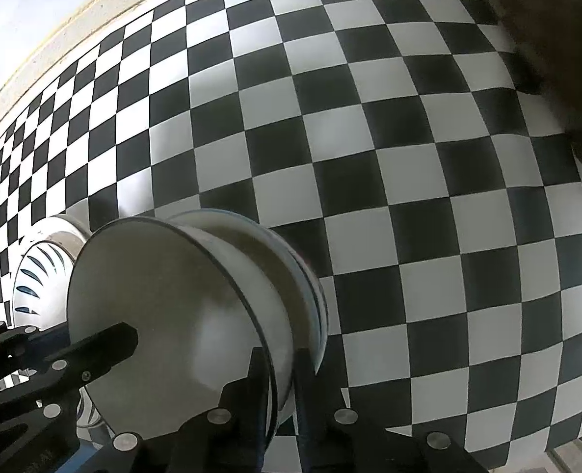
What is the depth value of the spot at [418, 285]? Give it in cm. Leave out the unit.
18.2
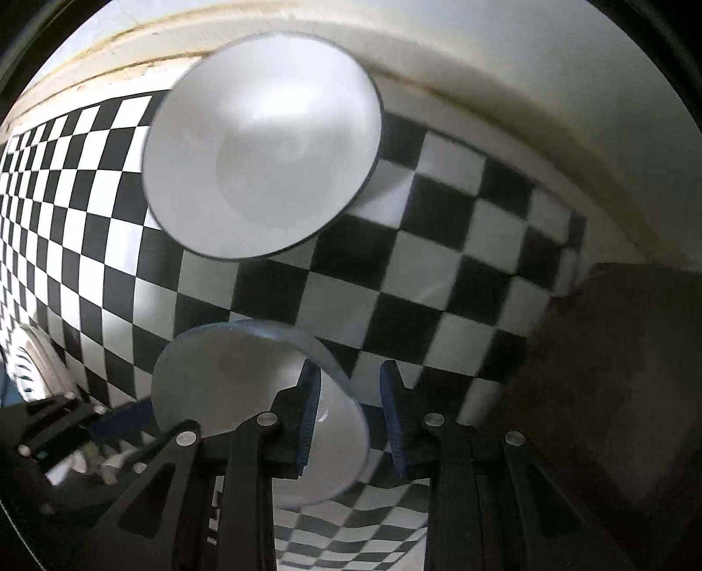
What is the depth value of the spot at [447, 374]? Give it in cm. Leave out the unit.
17.5
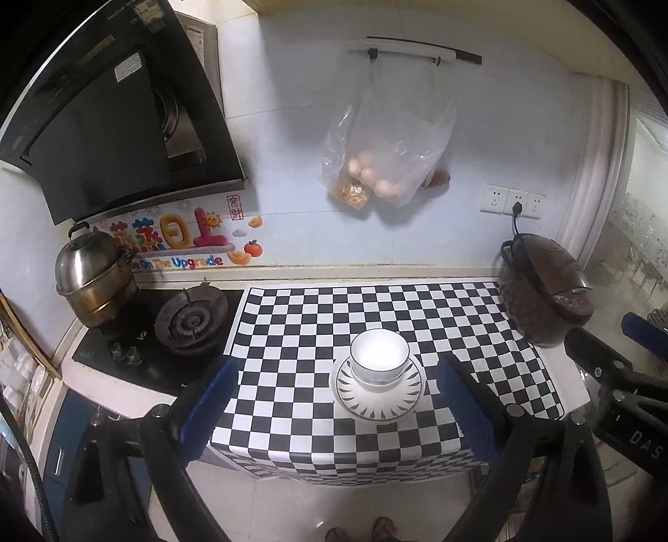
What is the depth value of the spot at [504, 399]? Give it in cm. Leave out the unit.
45.0
